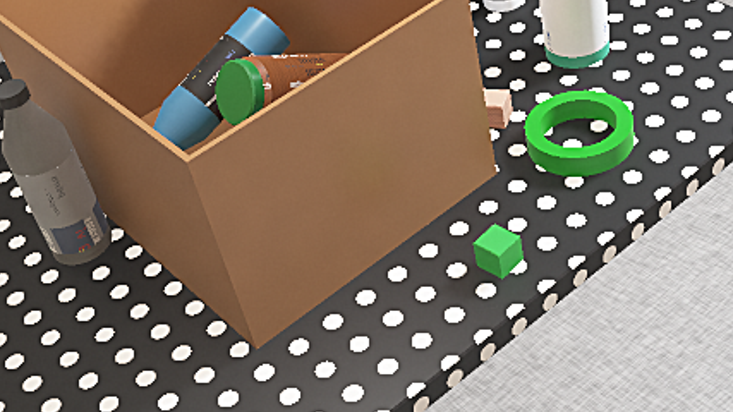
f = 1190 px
Measured from the camera, the cube at pixel (498,107) is 120.7 centimetres away.
As far as I can tell, the point at (605,45) is 127.5 centimetres from the camera.
From where the picture was taken, the point at (52,175) is about 112.3 centimetres away.
Of the point at (678,320) and the point at (340,175), the one sitting further away is the point at (678,320).
From the lens, the point at (455,114) is about 109.7 centimetres away.
